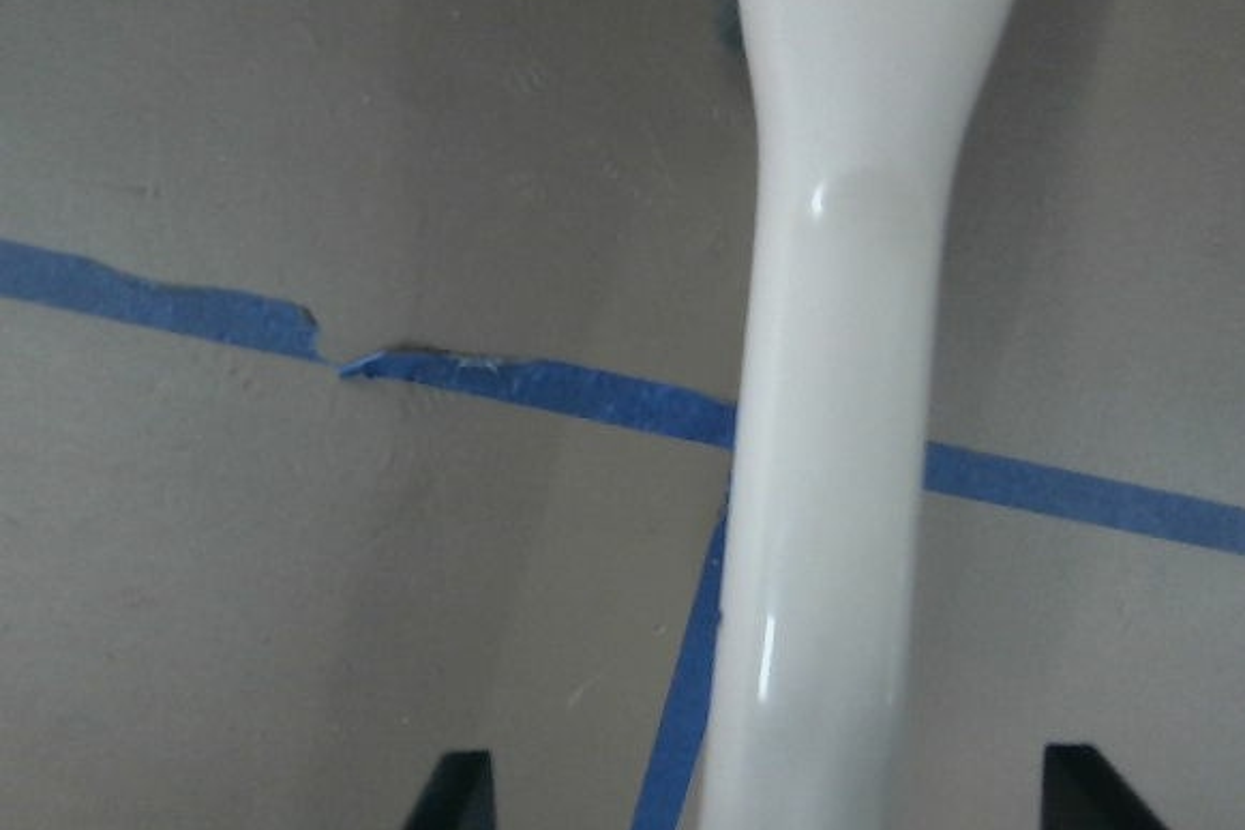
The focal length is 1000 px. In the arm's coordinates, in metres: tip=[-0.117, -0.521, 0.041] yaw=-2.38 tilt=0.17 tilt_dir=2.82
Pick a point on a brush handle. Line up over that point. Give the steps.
Brush handle: pixel (873, 1)
Where the gripper would land: (732, 649)
Offset right in the picture ≈ 0.011 m
Offset up in the picture ≈ 0.114 m
Picture right, in the arm's axes = (cos(yaw), sin(yaw)) = (cos(-2.38), sin(-2.38)) = (-0.724, -0.690)
Picture up, in the arm's axes = (-sin(yaw), cos(yaw)) = (0.690, -0.724)
Move = offset right × picture right + offset up × picture up = 0.011 × (-0.724, -0.690) + 0.114 × (0.690, -0.724) = (0.071, -0.090) m
Target = tip + move = (-0.117, -0.521) + (0.071, -0.090) = (-0.046, -0.611) m
Length of the move = √(0.071² + (-0.090)²) = 0.115 m
Lined up before moving (within 0.02 m)? 0.115 ≥ 0.02, so no
